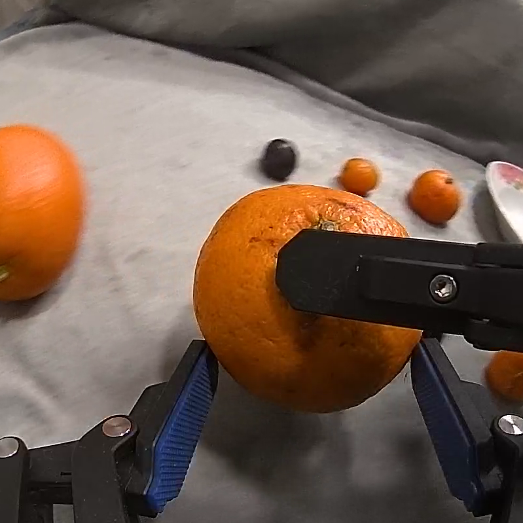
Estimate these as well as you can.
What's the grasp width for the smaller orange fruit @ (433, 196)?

3.9 centimetres

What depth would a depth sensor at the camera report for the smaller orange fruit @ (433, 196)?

28.5 centimetres

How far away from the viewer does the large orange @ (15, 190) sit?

10.8 centimetres

